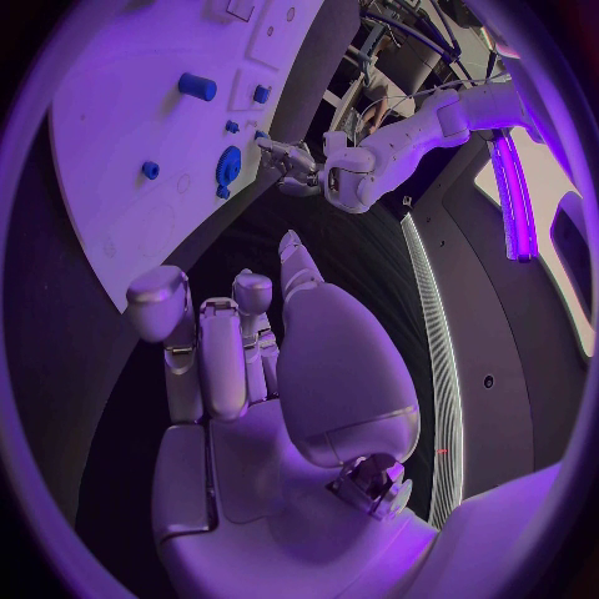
Depth estimate for the surface at <155, 201>, please. 14.4 cm
What's the z-distance of the surface at <245, 191> from the camera? 39.3 cm
Report the depth value at the surface at <424, 222>. 206.1 cm
How much distance separates the camera from the surface at <161, 245>? 19.1 cm
Where along the depth axis is the surface at <432, 260>, counting from the camera? 169.1 cm
What's the distance between the surface at <432, 260> and the surface at <245, 191>? 228.5 cm
